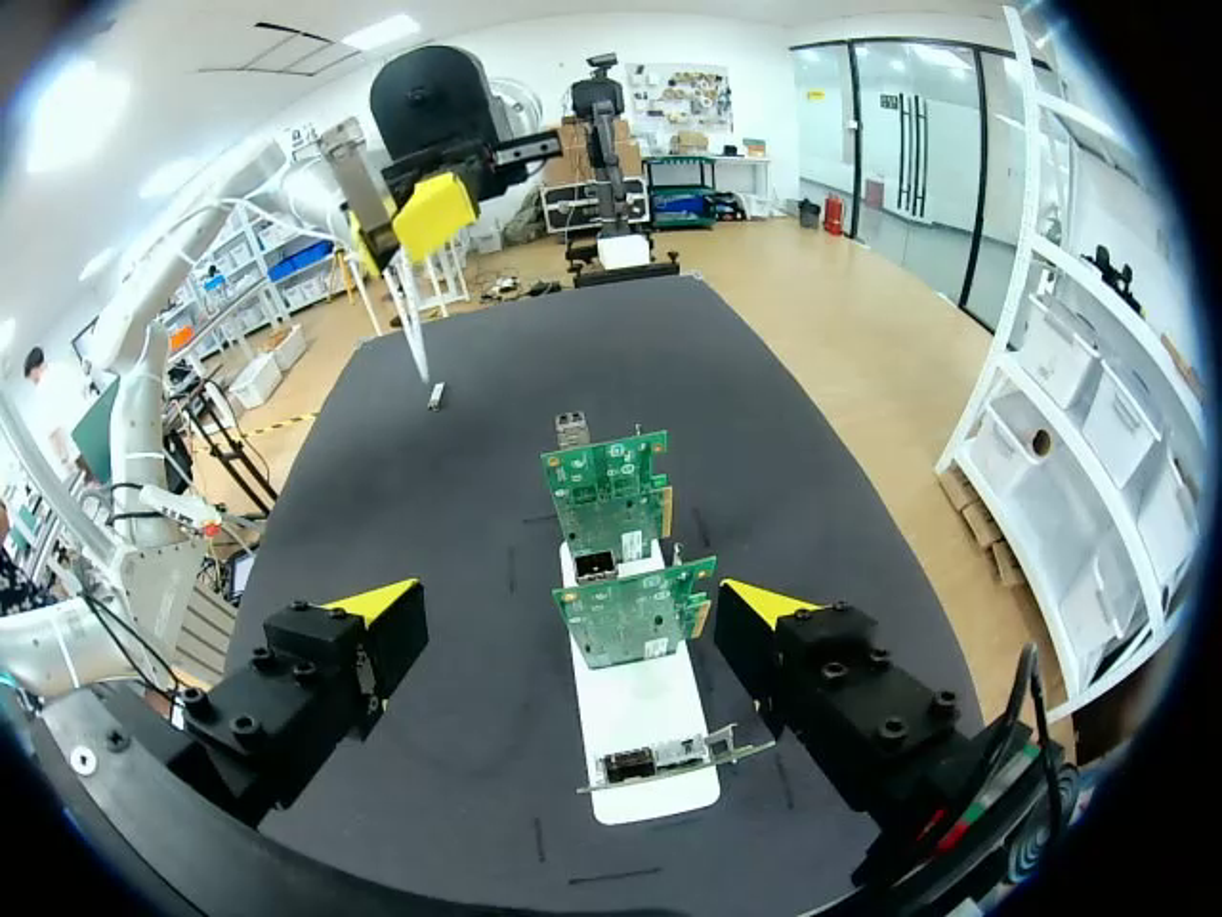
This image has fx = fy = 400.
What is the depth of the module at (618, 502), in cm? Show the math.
Real size ≈ 6.8 cm
Edge pixels: (559, 517), (670, 491)
Size in the image = sqrt((670 - 559)^2 + (517 - 491)^2) = 114 px
Depth = focal length * real size / size in the image = 400 * 6.8 / 114 = 23.9 cm
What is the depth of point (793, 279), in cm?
237.9
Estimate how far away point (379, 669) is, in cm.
7.1
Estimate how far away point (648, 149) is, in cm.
316.6
